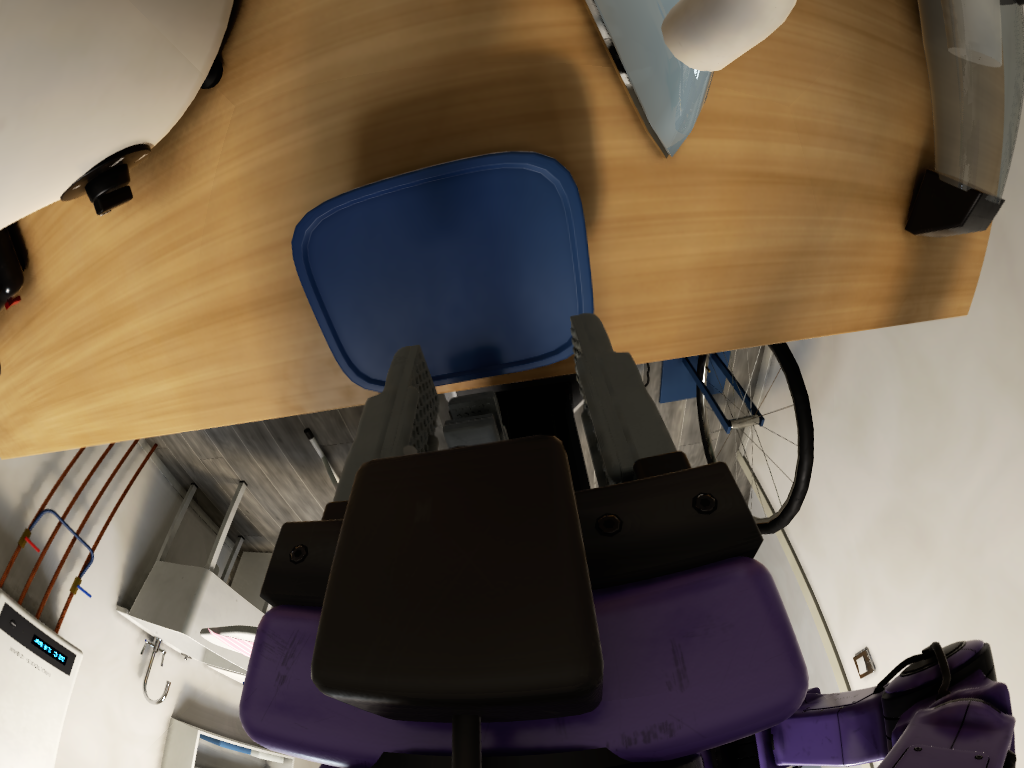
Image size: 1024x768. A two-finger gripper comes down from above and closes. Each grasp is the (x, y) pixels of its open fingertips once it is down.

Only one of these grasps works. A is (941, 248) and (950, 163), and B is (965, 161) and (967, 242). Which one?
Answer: B

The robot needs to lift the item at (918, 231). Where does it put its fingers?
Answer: [[959, 235], [972, 173]]

